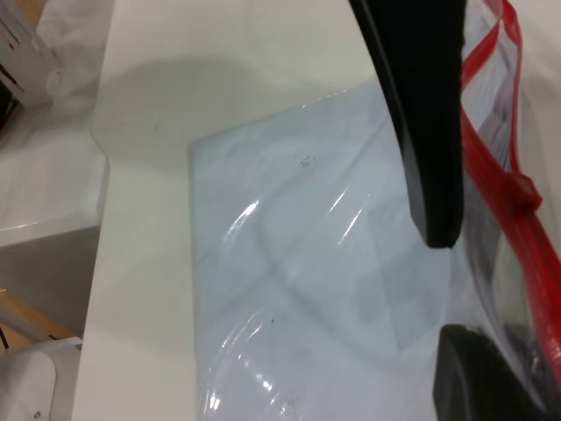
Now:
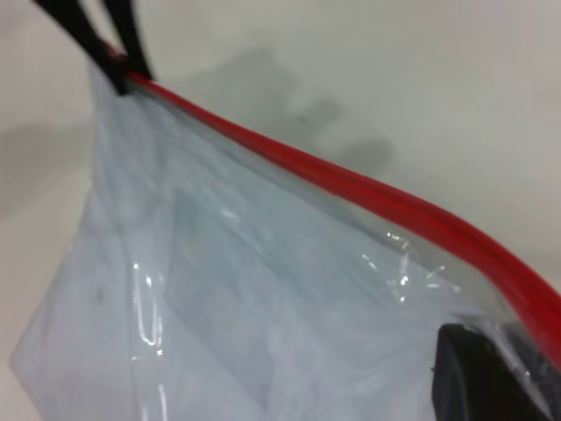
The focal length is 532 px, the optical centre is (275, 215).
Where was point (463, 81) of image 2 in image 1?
out of view
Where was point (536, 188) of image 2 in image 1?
out of view
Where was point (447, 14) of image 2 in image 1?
out of view
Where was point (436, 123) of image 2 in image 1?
out of view
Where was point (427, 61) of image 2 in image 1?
out of view
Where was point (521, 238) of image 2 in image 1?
out of view
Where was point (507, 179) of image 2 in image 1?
out of view
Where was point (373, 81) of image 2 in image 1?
out of view
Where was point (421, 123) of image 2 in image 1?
out of view
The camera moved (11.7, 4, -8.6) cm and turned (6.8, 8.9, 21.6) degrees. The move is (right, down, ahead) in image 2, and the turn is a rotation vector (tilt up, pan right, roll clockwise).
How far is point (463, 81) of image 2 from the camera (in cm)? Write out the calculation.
Same point in image 1: out of view, so can't triangulate
Estimated depth ≈ 34.0 cm
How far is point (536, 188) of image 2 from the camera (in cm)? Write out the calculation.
Same point in image 1: out of view, so can't triangulate
Estimated depth ≈ 28.3 cm
